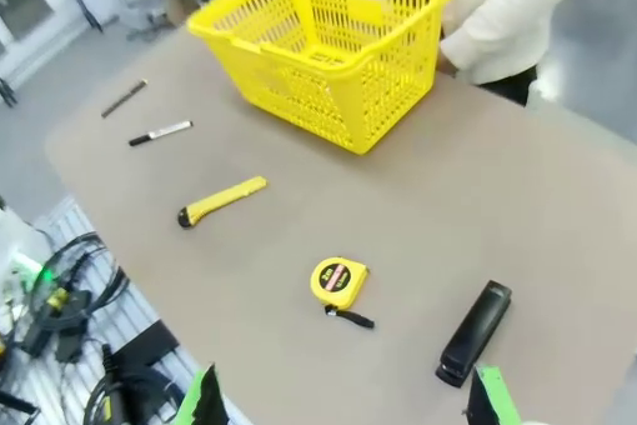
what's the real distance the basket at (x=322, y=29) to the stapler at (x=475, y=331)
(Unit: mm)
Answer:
Around 622 millimeters.
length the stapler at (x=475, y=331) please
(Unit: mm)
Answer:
I make the stapler at (x=475, y=331) about 121 millimeters.
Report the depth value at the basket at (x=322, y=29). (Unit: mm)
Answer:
Roughly 790 millimeters.
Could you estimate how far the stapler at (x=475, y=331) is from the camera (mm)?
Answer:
Its depth is about 446 millimeters.
